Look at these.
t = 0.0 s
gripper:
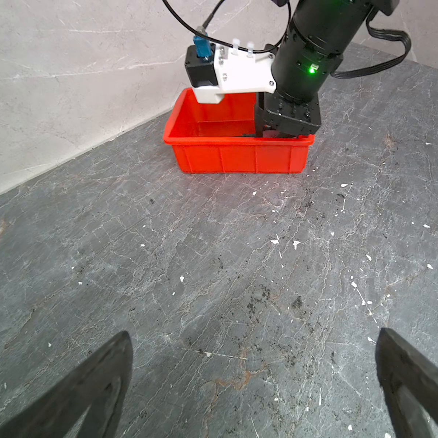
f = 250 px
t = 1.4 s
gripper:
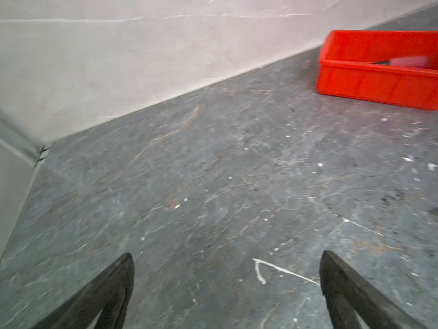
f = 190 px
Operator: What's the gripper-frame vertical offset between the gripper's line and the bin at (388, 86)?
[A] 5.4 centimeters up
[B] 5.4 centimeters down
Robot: A
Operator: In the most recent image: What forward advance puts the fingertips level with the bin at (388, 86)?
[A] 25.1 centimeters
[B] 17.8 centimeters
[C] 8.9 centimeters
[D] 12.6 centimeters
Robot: A
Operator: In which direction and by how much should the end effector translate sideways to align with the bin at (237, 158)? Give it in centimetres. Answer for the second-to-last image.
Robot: 1.9 centimeters to the left.
